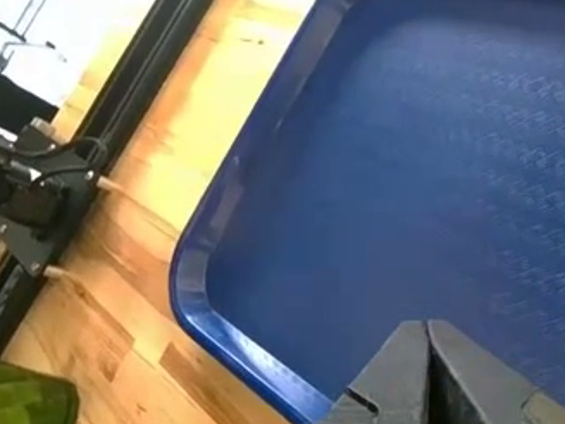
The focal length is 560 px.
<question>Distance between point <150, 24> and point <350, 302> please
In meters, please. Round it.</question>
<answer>Point <150, 24> and point <350, 302> are 0.45 metres apart.</answer>
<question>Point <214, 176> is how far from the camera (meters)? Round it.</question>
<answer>The range from the camera to point <214, 176> is 0.49 metres.</answer>
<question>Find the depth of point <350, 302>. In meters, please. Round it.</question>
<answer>Measured from the camera, point <350, 302> is 0.38 metres away.</answer>
